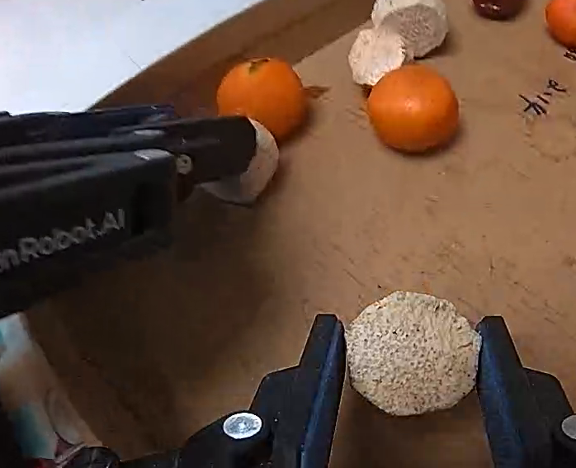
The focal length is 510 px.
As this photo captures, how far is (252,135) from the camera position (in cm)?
16.2

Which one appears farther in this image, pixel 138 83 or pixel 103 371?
pixel 138 83

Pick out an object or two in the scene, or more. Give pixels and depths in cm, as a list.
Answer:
- pale round slice (412, 366): 11.1 cm

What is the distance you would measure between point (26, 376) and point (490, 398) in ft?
0.508

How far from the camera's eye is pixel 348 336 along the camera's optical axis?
0.394 feet

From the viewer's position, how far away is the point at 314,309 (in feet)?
0.516

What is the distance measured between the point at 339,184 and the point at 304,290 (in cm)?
4.4

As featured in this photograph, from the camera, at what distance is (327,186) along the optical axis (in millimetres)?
184

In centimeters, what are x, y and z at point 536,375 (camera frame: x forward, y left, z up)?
(9.0, -4.9, -3.0)

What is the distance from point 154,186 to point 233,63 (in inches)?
5.63

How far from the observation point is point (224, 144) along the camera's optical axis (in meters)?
0.150

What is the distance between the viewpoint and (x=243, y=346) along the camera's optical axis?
15.5 centimetres

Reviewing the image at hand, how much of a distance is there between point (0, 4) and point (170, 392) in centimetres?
324.8

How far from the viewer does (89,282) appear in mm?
181

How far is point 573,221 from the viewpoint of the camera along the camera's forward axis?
0.505 ft

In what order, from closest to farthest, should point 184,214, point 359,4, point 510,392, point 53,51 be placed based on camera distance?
point 510,392 → point 184,214 → point 359,4 → point 53,51

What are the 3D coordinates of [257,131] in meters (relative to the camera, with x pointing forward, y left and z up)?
(0.171, 0.011, 0.035)

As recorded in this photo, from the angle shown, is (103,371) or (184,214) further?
(184,214)
